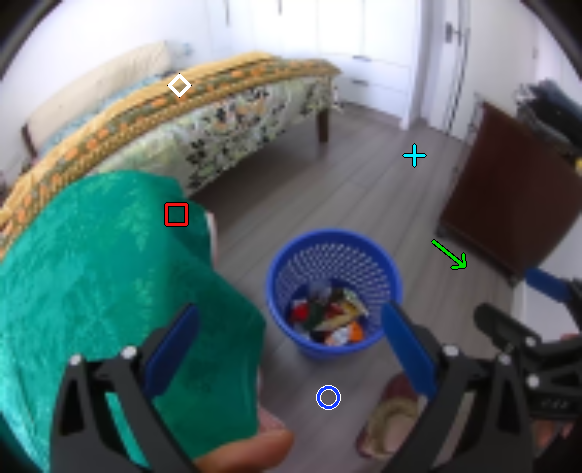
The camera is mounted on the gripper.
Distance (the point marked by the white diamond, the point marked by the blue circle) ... 1330 millimeters
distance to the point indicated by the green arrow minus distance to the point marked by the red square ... 401 millimeters
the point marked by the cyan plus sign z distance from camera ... 1136 millimeters
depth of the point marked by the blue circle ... 469 millimeters
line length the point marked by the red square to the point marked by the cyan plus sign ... 1357 millimeters
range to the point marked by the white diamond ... 756 millimeters
